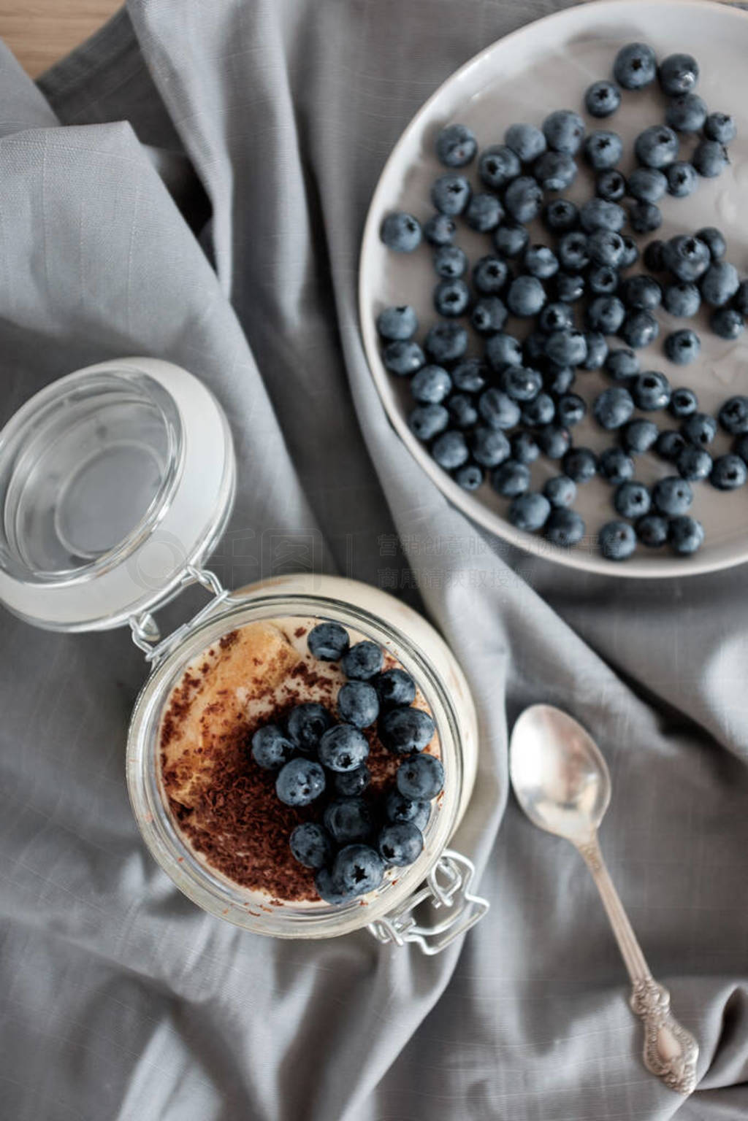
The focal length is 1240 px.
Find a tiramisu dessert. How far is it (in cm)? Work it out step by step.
Location: (301, 761)
Edge pixels: (213, 644), (386, 876)
Size in the image = √((386 - 213)² + (876 - 644)²) = 289 px
True size ≈ 8.5 cm
Distance from the camera = focal length × true size / size in the image = 1240 × 8.5 / 289 = 36.5 cm
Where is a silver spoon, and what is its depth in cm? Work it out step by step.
Location: (576, 815)
Edge pixels: (533, 707), (687, 1091)
Size in the image = √((687 - 533)² + (1091 - 707)²) = 414 px
True size ≈ 14.5 cm
Distance from the camera = focal length × true size / size in the image = 1240 × 14.5 / 414 = 43.4 cm
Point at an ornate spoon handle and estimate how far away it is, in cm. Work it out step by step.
Location: (646, 991)
Edge pixels: (588, 843), (687, 1092)
Size in the image = √((687 - 588)² + (1092 - 843)²) = 268 px
True size ≈ 8.9 cm
Distance from the camera = focal length × true size / size in the image = 1240 × 8.9 / 268 = 41.2 cm
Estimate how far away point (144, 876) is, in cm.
42.4
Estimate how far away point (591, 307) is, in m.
0.429
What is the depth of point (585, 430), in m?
0.438
